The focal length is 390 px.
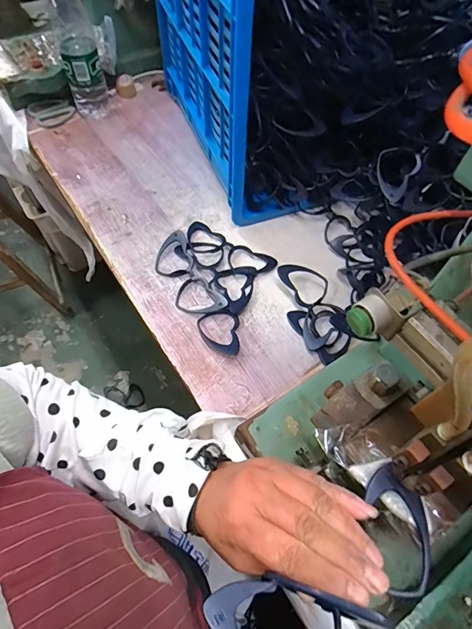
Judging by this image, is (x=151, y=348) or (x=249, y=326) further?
(x=151, y=348)

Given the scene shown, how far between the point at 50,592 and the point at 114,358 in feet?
3.735

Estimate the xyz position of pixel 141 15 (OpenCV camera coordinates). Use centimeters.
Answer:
(-18.3, -57.9, 76.2)

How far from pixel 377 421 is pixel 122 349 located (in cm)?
112.2

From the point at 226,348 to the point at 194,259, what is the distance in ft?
0.520

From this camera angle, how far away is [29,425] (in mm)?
301

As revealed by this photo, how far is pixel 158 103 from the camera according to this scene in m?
0.815

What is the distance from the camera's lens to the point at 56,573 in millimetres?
210

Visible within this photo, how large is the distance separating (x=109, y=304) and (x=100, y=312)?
0.042 metres

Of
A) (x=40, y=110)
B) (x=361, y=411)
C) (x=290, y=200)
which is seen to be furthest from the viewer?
(x=40, y=110)

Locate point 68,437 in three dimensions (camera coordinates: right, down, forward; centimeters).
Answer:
(-13.5, 9.9, 31.8)

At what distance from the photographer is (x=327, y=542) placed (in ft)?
0.741

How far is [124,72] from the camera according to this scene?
2.715ft

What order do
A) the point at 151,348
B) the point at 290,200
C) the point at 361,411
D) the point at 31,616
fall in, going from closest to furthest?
the point at 31,616, the point at 361,411, the point at 290,200, the point at 151,348

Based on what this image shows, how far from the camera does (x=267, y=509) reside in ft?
0.782

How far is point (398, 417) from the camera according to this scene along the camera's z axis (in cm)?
29.9

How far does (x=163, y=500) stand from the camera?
0.971ft

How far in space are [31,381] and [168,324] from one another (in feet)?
0.732

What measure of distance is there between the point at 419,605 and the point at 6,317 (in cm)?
141.3

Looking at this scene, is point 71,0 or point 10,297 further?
point 10,297

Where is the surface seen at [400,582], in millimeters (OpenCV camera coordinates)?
(150, 245, 360)

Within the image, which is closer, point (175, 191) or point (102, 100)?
point (175, 191)

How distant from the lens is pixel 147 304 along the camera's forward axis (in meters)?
0.546
